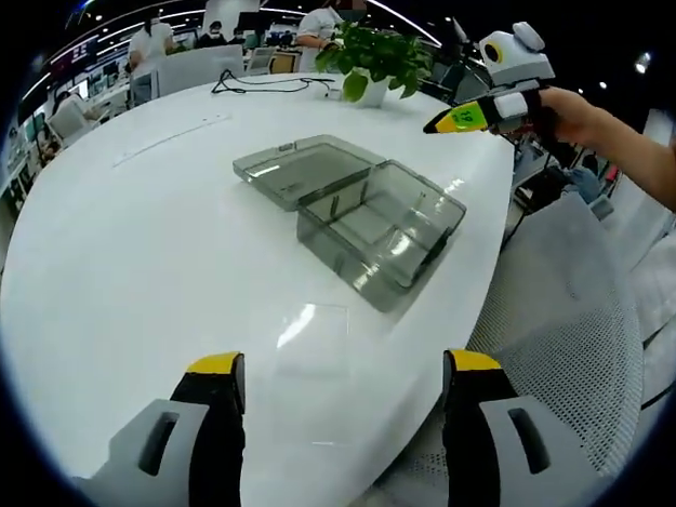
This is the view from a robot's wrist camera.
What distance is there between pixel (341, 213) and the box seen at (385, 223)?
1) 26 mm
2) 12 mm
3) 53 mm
3)
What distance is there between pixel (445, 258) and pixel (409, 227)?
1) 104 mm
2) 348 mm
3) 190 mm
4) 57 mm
4)
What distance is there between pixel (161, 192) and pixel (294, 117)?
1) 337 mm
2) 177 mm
1)
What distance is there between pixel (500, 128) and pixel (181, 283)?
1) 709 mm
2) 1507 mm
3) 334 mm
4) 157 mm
3)
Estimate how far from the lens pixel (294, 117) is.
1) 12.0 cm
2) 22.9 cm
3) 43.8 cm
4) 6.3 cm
3)
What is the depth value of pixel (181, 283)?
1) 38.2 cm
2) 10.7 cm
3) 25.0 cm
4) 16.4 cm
4)
